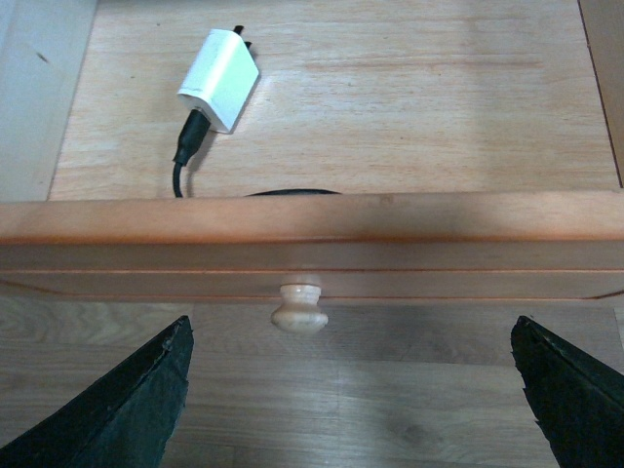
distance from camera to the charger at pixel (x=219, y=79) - 21.3 centimeters
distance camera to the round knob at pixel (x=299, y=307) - 16.0 centimeters
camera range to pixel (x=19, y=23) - 21.7 centimeters
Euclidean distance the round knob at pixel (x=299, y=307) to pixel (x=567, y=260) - 9.6 centimeters
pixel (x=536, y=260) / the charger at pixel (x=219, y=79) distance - 18.0 centimeters
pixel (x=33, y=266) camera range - 14.7 centimeters
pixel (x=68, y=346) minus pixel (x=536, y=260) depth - 40.0 centimeters
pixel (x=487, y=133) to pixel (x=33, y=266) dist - 22.8 centimeters
